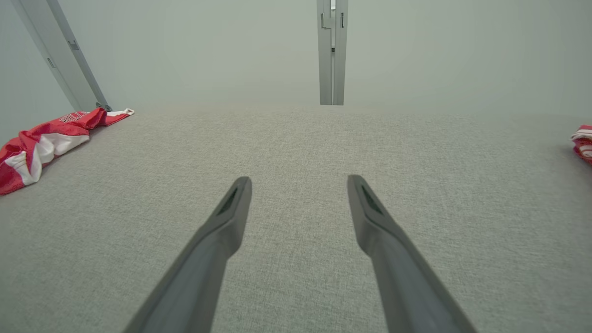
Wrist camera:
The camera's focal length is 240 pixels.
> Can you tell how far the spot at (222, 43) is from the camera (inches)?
approx. 29.6 in
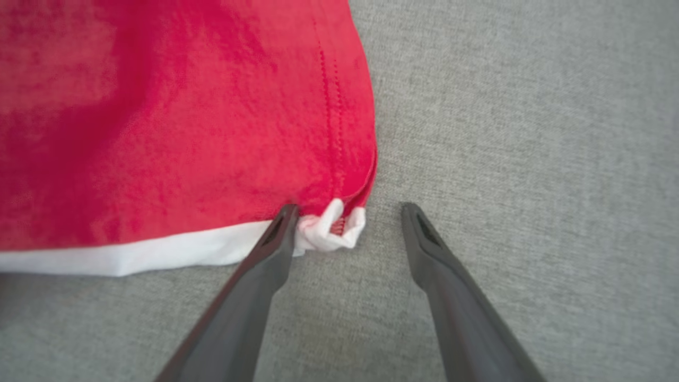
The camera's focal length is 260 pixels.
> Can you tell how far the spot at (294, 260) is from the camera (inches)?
approx. 3.7 in
